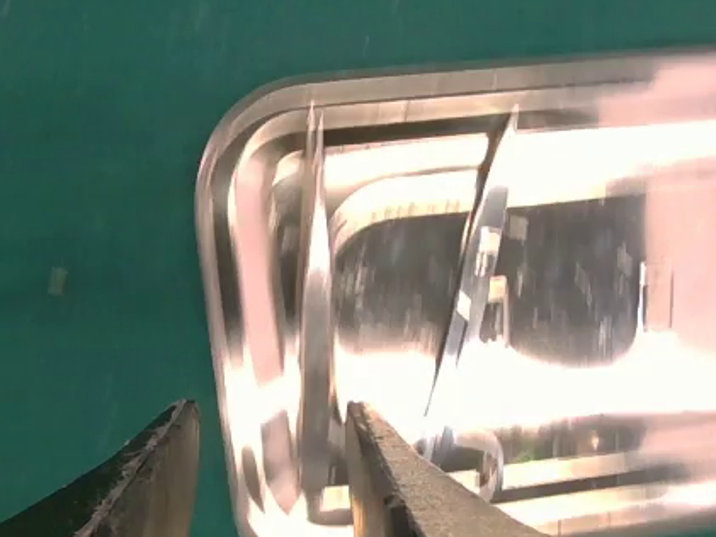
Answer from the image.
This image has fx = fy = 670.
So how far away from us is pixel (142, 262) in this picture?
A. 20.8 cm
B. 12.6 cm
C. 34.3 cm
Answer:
A.
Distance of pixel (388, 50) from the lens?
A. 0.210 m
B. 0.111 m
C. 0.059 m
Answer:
A.
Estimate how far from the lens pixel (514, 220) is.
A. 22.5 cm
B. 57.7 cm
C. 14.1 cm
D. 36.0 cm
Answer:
A.
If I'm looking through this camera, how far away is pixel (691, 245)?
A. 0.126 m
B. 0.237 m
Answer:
B.
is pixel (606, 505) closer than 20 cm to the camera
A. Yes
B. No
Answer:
B.
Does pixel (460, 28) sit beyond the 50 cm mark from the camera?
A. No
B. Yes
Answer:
A.
